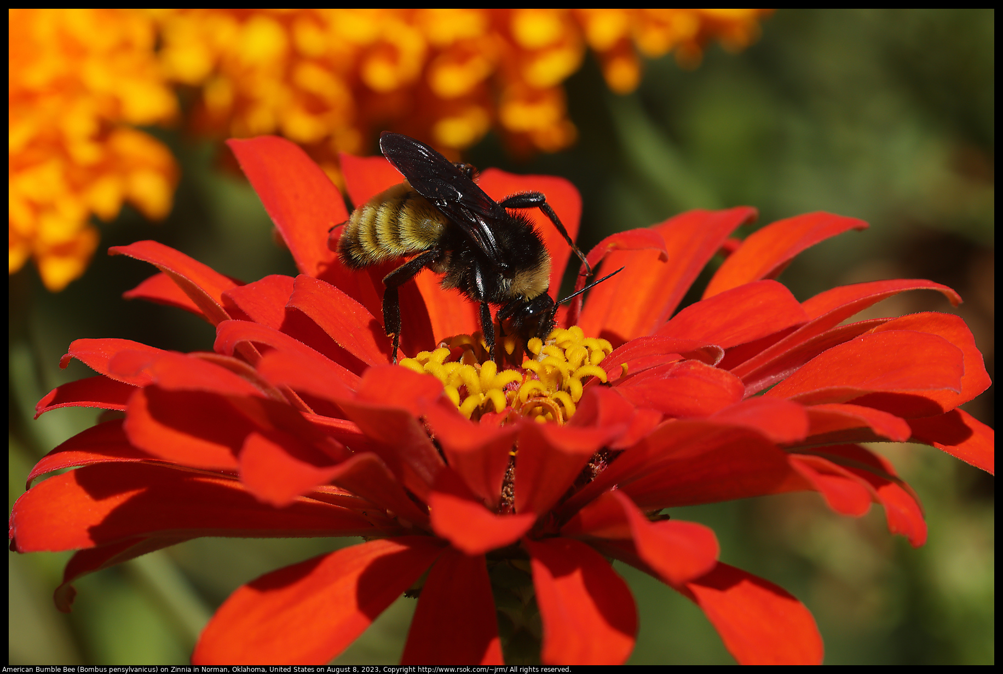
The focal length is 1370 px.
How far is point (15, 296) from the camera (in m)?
0.157
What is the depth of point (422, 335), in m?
0.144
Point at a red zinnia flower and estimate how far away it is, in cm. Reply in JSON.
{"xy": [501, 468], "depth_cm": 10.7}
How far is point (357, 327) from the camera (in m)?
0.130
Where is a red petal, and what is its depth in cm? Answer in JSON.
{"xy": [165, 509], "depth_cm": 11.2}
